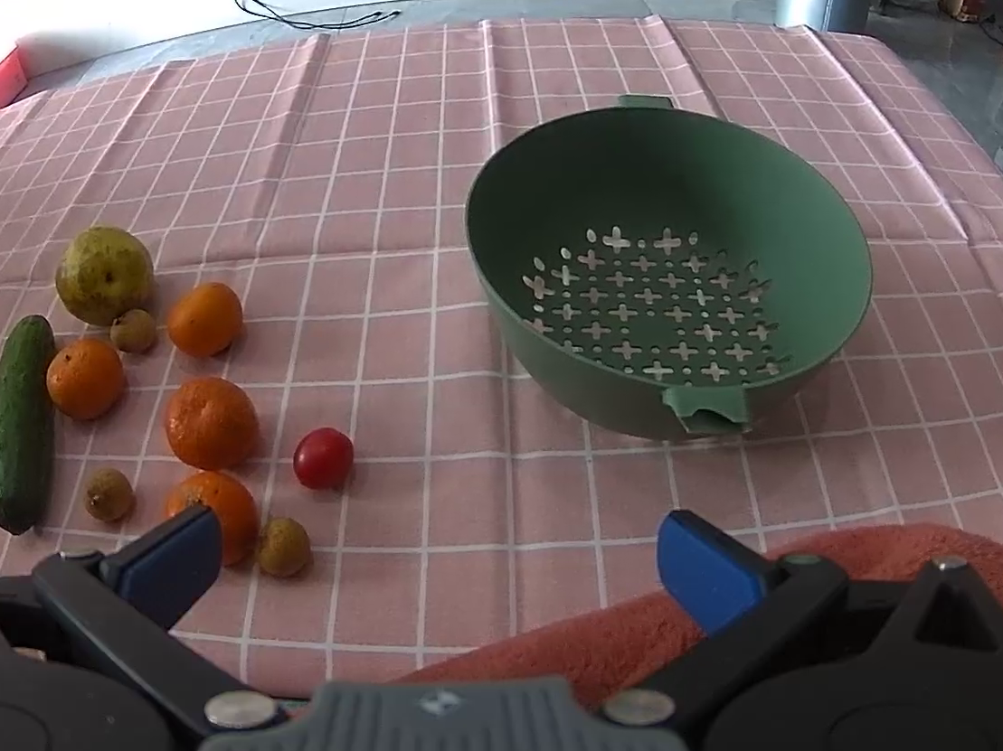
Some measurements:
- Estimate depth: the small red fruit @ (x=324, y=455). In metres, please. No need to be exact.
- Maybe 0.30 m.
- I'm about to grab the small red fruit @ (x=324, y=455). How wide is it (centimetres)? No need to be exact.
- 3 cm or so.
